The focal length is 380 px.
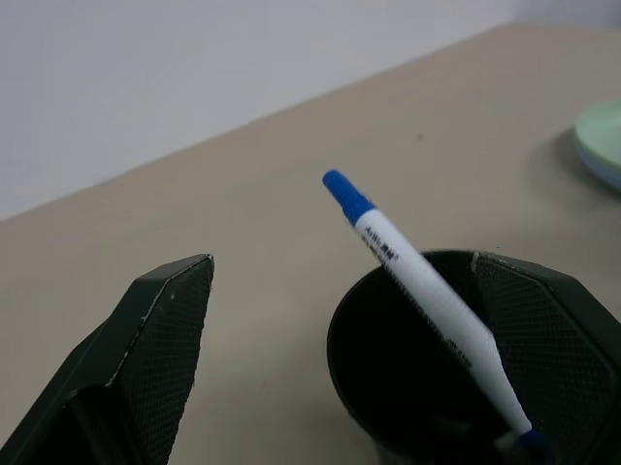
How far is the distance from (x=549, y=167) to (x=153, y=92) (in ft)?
1.569

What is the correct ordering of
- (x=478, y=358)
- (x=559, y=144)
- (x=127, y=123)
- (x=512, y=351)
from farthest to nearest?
(x=127, y=123) → (x=559, y=144) → (x=478, y=358) → (x=512, y=351)

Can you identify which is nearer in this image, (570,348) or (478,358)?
(570,348)

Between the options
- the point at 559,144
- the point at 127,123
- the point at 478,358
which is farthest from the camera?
the point at 127,123

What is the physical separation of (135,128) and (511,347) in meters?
0.550

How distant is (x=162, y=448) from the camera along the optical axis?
7.0 centimetres

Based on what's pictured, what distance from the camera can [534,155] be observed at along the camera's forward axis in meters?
0.371

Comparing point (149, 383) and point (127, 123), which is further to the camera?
point (127, 123)

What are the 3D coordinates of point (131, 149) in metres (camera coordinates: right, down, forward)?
(-0.252, -0.119, 0.534)

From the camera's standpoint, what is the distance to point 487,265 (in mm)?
97

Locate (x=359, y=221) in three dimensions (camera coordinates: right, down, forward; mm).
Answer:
(21, -5, 164)

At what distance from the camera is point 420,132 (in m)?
0.450

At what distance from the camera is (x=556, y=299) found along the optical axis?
70 mm

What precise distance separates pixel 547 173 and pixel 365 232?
0.273 m

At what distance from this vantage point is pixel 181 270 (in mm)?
83

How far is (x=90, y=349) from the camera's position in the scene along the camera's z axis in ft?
0.200

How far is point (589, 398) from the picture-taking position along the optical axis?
0.203 ft

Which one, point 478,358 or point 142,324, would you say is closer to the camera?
point 142,324

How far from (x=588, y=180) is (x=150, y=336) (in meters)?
0.384

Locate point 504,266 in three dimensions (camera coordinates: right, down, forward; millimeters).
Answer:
(45, 8, 88)

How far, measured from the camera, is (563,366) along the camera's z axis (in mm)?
67

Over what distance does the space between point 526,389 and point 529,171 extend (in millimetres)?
329
